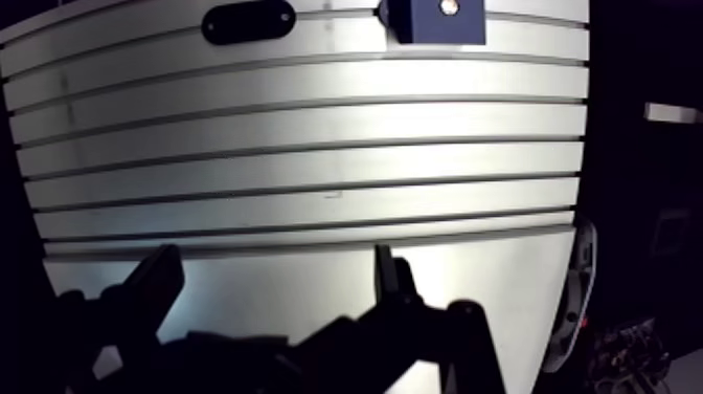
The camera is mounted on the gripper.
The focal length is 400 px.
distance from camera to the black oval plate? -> 0.382 m.
